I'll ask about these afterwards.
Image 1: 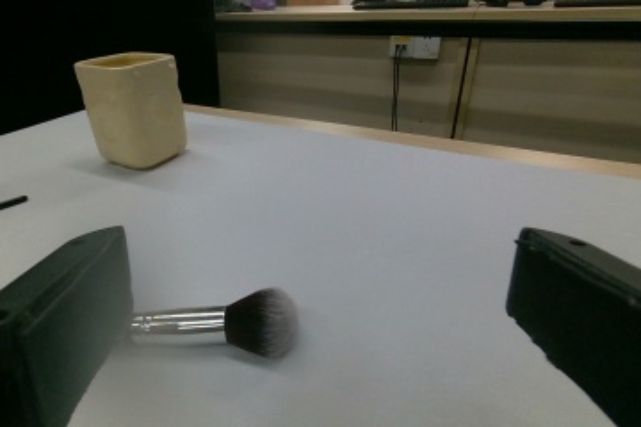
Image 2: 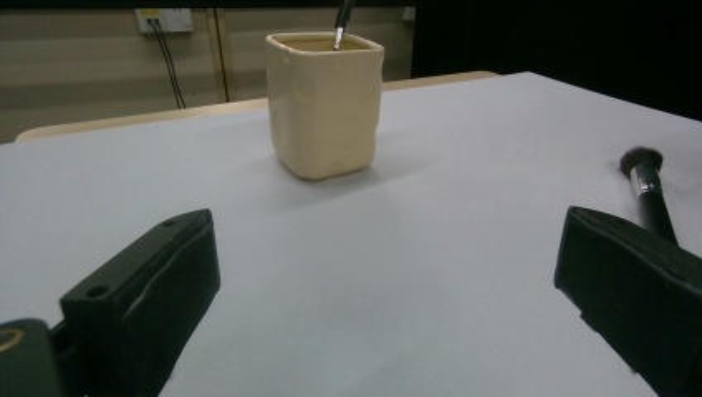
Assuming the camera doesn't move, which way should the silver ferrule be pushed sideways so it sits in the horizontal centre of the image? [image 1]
right
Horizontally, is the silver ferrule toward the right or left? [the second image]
right
